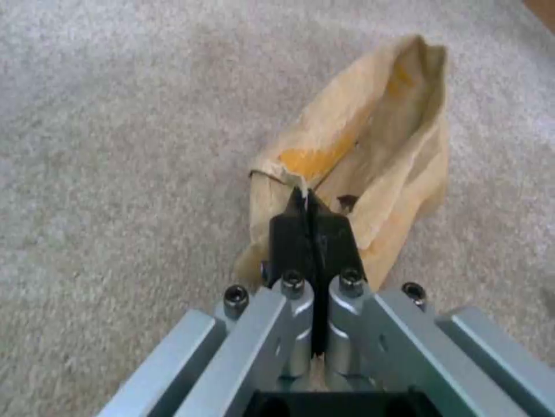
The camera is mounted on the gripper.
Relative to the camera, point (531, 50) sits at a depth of 44.4 cm.
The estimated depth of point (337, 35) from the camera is 32.9 cm.
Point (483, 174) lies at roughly 28.1 cm from the camera.
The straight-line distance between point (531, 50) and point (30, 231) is 64.5 cm.
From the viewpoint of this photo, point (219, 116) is 23.5 cm away.
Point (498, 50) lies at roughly 41.8 cm from the camera.
